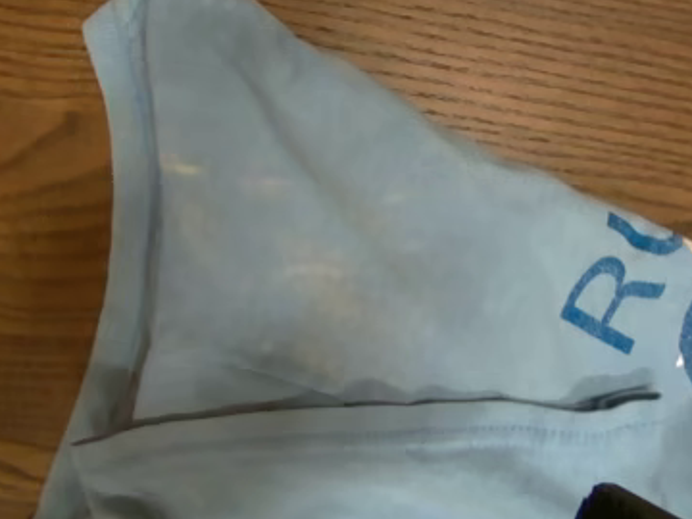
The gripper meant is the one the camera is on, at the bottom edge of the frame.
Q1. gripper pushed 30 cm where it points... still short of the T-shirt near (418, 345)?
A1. No.

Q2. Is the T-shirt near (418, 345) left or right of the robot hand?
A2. Right.

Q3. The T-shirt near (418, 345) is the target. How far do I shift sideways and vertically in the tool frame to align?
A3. Right 4.6 cm, down 4.1 cm.

